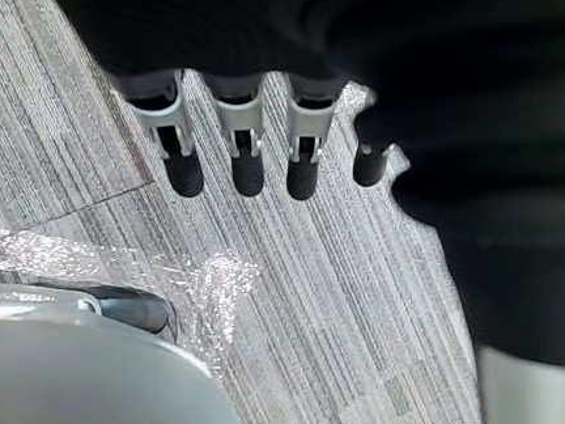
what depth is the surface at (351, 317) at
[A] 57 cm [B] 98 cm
[A] 57 cm
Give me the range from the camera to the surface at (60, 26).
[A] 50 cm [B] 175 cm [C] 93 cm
[A] 50 cm
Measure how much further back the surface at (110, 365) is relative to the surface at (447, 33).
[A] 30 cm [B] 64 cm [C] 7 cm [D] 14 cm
[C] 7 cm
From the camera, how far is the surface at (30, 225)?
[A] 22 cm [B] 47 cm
[B] 47 cm
